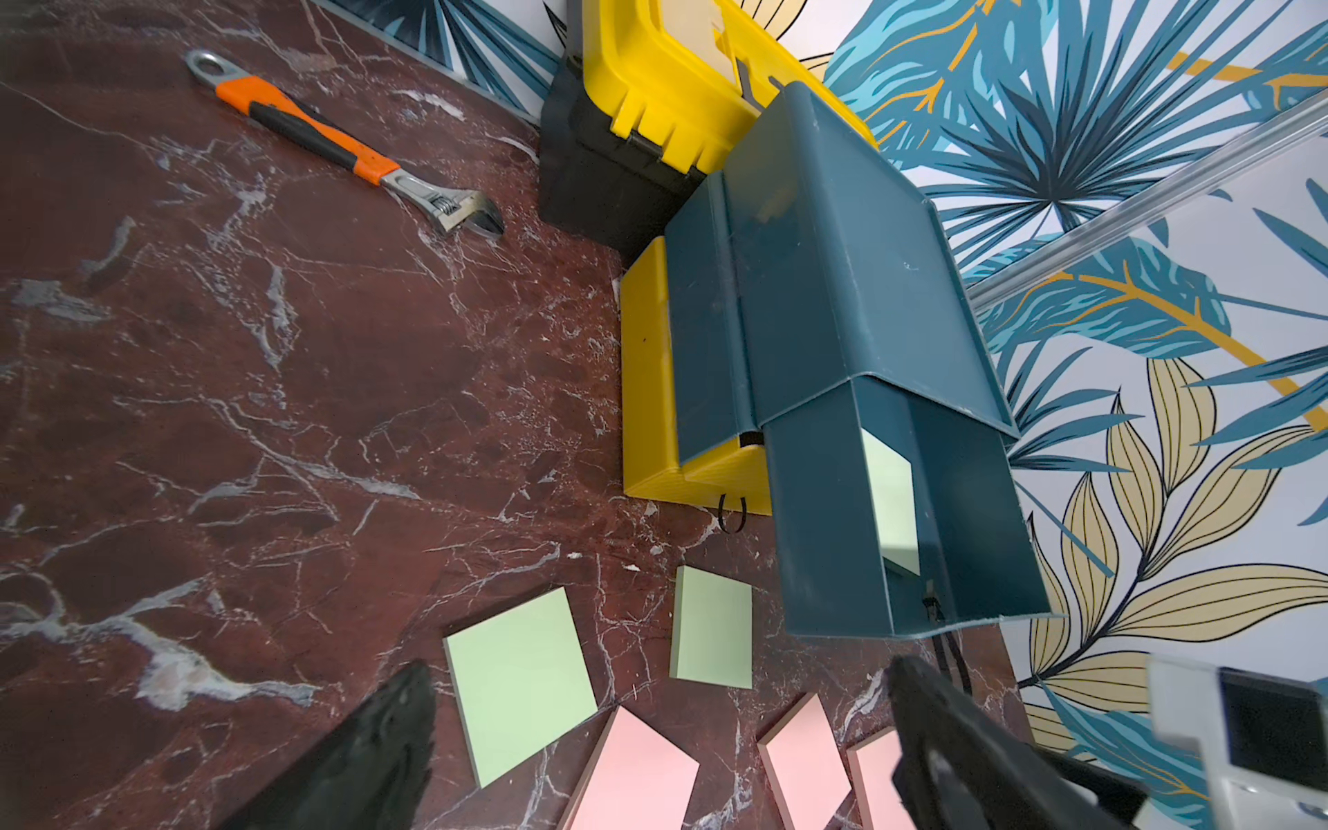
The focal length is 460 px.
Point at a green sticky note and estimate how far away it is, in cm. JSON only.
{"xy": [514, 658], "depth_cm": 28.6}
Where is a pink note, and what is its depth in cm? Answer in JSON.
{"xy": [799, 753], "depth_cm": 38.6}
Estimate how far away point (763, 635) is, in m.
0.422
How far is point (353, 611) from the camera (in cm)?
25.6
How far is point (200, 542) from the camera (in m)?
0.230
